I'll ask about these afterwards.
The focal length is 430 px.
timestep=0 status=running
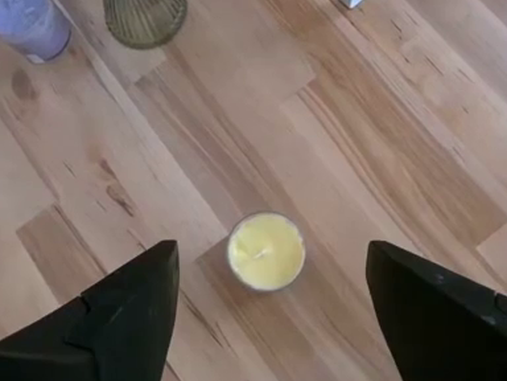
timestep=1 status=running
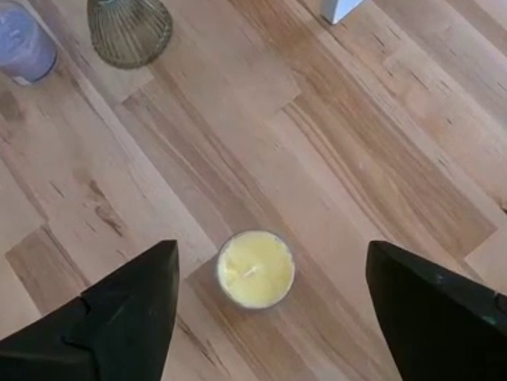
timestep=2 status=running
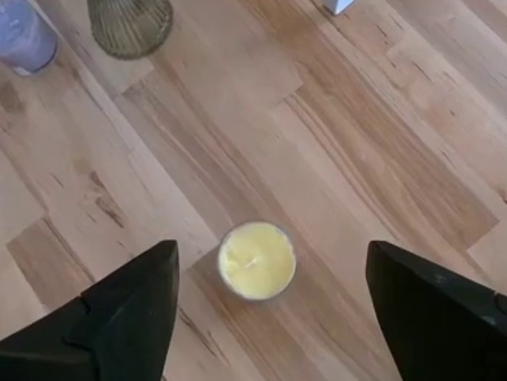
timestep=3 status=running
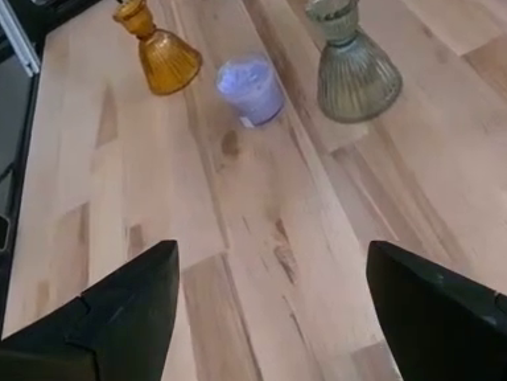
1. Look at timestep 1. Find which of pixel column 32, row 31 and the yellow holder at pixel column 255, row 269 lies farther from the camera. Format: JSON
{"estimate": "pixel column 32, row 31"}
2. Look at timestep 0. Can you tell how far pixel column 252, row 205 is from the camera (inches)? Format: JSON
{"estimate_in": 12.5}
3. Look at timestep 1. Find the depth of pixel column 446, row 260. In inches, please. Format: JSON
{"estimate_in": 12.1}
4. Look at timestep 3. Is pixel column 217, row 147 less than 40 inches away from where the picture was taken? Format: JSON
{"estimate": true}
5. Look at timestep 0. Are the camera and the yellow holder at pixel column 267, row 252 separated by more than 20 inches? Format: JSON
{"estimate": false}
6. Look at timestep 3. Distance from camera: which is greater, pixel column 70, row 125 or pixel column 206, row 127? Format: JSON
{"estimate": "pixel column 70, row 125"}
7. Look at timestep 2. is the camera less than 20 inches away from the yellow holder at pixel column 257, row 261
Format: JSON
{"estimate": true}
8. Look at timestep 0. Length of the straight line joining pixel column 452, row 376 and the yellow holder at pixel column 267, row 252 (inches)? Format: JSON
{"estimate_in": 8.1}
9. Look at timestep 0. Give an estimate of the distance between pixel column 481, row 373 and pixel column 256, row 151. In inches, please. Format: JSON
{"estimate_in": 10.6}
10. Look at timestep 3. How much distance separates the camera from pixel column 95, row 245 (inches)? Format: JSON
{"estimate_in": 15.2}
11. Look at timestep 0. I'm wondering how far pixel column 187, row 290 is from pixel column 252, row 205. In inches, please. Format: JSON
{"estimate_in": 3.1}
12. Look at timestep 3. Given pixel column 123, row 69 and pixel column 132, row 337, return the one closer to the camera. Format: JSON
{"estimate": "pixel column 132, row 337"}
